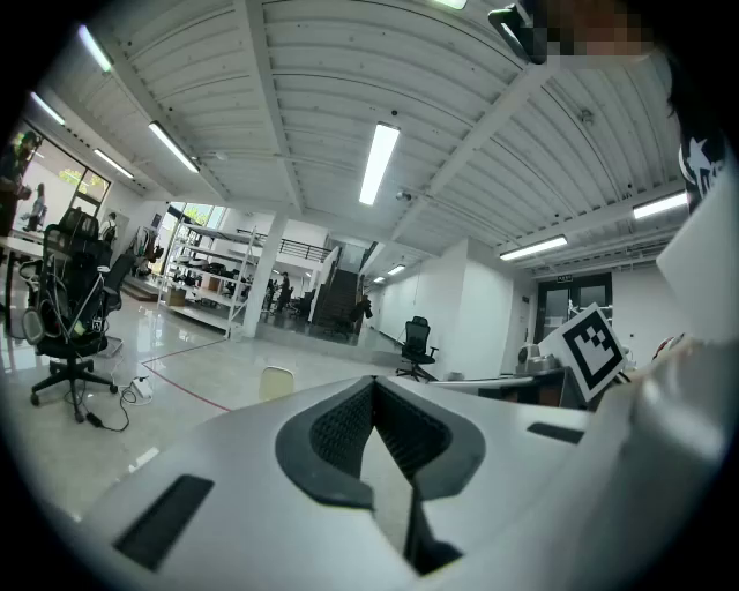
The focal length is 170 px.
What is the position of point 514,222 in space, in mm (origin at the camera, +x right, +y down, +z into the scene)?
(2287, -1159, 2176)

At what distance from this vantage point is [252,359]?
2060 mm

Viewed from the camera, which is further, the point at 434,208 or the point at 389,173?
the point at 434,208

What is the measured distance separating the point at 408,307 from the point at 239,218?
7.729 m

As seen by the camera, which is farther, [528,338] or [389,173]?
[528,338]

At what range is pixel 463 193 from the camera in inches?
79.35

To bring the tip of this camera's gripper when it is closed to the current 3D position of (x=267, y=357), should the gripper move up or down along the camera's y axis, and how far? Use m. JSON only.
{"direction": "down", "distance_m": 0.884}

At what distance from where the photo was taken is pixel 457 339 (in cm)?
274.6

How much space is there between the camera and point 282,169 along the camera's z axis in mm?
1957

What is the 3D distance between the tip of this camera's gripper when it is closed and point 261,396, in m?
1.005

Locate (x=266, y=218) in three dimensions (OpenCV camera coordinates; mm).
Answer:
(-4376, -3234, 6380)

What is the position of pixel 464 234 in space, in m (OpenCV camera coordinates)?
(1.801, -1.149, 2.980)

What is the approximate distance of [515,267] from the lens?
320.2 centimetres

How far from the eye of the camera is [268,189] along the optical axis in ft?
9.245

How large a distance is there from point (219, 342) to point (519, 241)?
5279 mm

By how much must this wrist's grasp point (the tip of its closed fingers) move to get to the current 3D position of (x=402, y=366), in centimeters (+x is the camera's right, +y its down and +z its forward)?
(67.9, 146.2, 339.4)

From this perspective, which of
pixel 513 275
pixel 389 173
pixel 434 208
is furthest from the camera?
pixel 513 275

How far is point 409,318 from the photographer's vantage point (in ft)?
15.465

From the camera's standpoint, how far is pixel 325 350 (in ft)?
10.780

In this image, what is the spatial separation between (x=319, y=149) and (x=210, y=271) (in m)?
2.843

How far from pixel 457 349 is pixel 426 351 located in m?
0.831

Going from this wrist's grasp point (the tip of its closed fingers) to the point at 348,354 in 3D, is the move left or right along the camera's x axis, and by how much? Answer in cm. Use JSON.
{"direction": "left", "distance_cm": 44.3}

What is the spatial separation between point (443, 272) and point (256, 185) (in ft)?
13.785

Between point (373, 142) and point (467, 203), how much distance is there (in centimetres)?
166.9

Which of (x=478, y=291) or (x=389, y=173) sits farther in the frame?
(x=478, y=291)

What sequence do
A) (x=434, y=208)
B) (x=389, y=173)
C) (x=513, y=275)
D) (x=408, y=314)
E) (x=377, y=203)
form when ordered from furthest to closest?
(x=408, y=314) → (x=513, y=275) → (x=377, y=203) → (x=434, y=208) → (x=389, y=173)

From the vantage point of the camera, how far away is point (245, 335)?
2.893 metres
